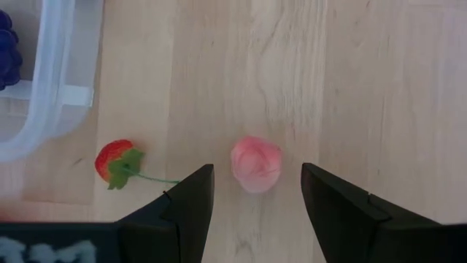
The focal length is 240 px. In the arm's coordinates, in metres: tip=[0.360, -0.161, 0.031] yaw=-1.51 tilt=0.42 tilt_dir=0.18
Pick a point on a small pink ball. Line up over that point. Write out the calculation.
Small pink ball: at (256, 162)
Where the gripper would land: (255, 170)
Error right in the image: about 0.001 m
Error up in the image: about 0.004 m
Image right, in the arm's axes = (cos(yaw), sin(yaw)) = (cos(-1.51), sin(-1.51)) = (0.061, -0.998)
Image up, in the arm's axes = (-sin(yaw), cos(yaw)) = (0.998, 0.061)
Move = error right * image right + error up * image up = 0.001 * (0.061, -0.998) + 0.004 * (0.998, 0.061) = (0.004, -0.001) m
Goal = tip + move = (0.360, -0.161) + (0.004, -0.001) = (0.364, -0.162) m
Length of the move = sqrt(0.004^2 + (-0.001)^2) = 0.004 m
Lined up to begin with (within 0.02 m)? 0.004 < 0.02, so yes
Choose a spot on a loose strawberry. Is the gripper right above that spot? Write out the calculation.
Loose strawberry: at (117, 162)
Where the gripper would land: (255, 170)
Error right in the image: about -0.077 m
Error up in the image: about 0.003 m
Image right, in the arm's axes = (cos(yaw), sin(yaw)) = (cos(-1.51), sin(-1.51)) = (0.061, -0.998)
Image up, in the arm's axes = (-sin(yaw), cos(yaw)) = (0.998, 0.061)
Move = error right * image right + error up * image up = -0.077 * (0.061, -0.998) + 0.003 * (0.998, 0.061) = (-0.002, 0.077) m
Goal = tip + move = (0.360, -0.161) + (-0.002, 0.077) = (0.358, -0.084) m
Length of the move = sqrt((-0.002)^2 + 0.077^2) = 0.077 m
Lined up (within 0.02 m)? 0.077 >= 0.02, so no
